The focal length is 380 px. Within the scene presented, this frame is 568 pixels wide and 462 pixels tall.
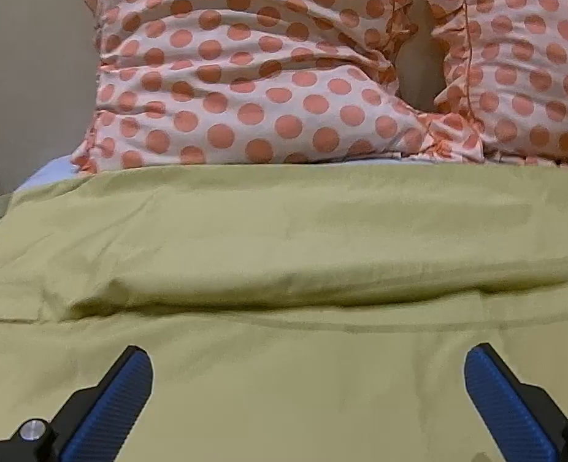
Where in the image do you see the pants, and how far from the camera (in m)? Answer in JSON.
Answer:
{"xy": [311, 335], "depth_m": 0.218}

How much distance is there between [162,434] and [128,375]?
0.325 ft

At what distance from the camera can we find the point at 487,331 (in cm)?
20.1

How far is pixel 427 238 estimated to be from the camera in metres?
0.273

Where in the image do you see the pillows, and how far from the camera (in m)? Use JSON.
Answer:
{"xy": [373, 46], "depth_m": 0.475}

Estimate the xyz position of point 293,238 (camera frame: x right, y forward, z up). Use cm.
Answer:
(0.7, 28.2, -0.6)

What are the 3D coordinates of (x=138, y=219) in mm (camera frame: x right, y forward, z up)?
(-139, 343, 12)

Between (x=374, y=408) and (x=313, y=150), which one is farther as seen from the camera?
(x=313, y=150)

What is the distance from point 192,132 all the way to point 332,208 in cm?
18.8

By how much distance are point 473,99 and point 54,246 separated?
1.687 ft

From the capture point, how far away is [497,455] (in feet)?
0.445

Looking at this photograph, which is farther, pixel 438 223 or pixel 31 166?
pixel 31 166

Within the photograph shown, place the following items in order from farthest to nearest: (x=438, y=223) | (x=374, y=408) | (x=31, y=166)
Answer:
(x=31, y=166) → (x=438, y=223) → (x=374, y=408)

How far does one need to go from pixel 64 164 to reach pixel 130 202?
286 millimetres

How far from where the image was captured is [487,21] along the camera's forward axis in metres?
0.381

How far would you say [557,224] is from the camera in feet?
0.888

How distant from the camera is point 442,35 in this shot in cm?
45.2

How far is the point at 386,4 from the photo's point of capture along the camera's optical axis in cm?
44.4

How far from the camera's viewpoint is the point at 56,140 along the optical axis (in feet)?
2.078
